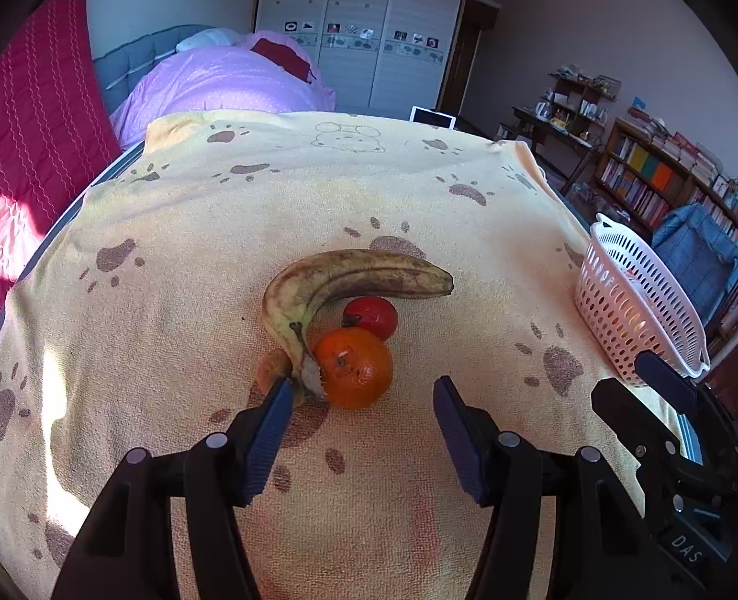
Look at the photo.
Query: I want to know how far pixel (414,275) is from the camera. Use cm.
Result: 17.9 centimeters
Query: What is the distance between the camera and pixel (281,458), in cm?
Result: 11.9 centimeters
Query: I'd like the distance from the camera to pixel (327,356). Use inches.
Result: 5.0 inches
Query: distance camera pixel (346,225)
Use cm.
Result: 23.5 centimeters
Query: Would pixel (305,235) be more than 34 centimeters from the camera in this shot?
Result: no
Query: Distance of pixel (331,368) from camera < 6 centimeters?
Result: no
